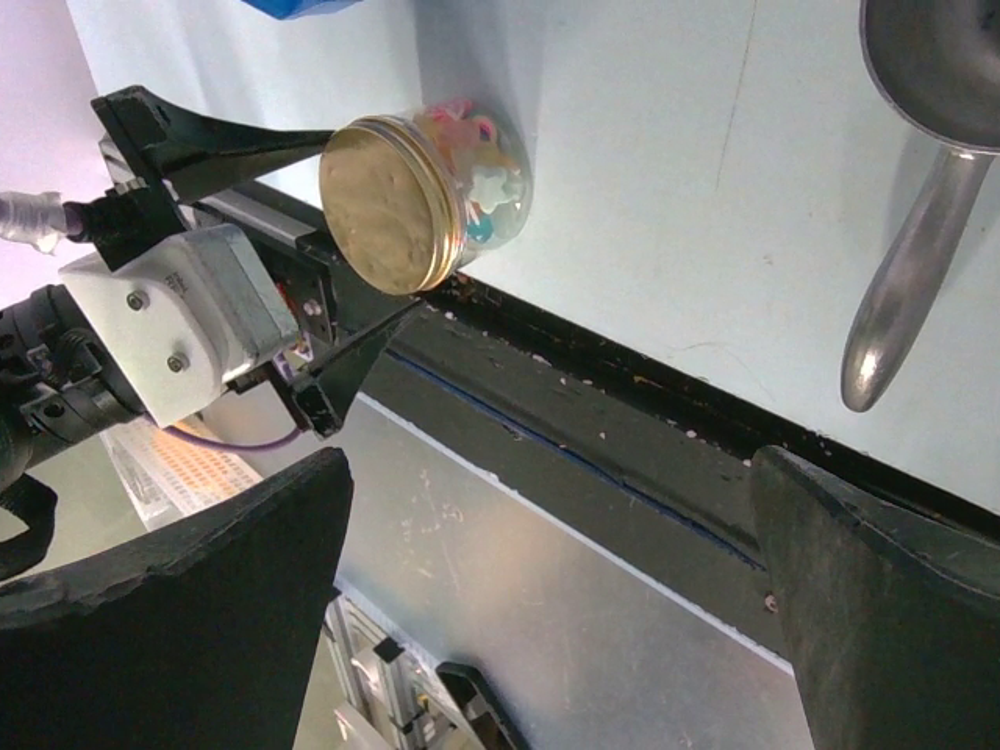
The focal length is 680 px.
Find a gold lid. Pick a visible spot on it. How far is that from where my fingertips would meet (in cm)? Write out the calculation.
Where the fingertips would meet: at (547, 457), depth ~ 14.9 cm
Gold lid: at (386, 196), depth ~ 31.0 cm
Ahead = object depth - fingertip depth = 31.0 - 14.9 = 16.1 cm
Right of the fingertips ~ -7.5 cm
Down from the fingertips ~ -10.1 cm
Distance = sqrt(ahead**2 + right**2 + down**2) = sqrt(16.1**2 + (-7.5)**2 + (-10.1)**2) = 20.4 cm
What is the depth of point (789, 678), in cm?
37.6
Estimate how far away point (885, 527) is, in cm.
9.5
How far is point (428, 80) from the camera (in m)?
0.36
